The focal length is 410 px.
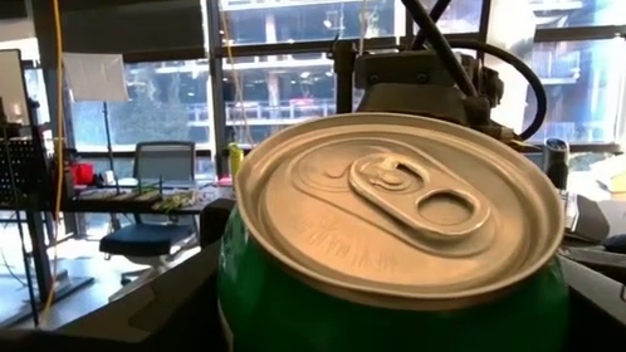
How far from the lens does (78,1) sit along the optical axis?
3416mm

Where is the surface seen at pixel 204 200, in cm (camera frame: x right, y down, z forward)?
(-56.7, 12.8, 212.0)

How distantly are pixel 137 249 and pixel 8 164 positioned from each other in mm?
848

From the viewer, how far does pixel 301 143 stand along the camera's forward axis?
7.9 cm

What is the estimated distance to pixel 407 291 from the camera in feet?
0.184

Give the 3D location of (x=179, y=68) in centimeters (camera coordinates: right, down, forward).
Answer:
(-109.7, -88.1, 334.0)

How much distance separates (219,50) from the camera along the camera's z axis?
330.7 centimetres

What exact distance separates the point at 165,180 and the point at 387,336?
3.106 metres

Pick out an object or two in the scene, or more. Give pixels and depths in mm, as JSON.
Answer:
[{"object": "lid", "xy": [328, 224], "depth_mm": 65}]

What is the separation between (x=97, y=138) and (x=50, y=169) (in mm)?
1396

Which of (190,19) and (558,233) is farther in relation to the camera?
(190,19)

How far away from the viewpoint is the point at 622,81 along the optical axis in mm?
3008

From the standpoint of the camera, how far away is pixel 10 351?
0.035 m

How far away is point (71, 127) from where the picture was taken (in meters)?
3.405

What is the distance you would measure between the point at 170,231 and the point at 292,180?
280.1 centimetres

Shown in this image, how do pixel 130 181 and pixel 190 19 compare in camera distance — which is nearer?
pixel 130 181

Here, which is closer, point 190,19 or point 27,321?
point 27,321

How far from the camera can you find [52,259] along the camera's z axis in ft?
9.043
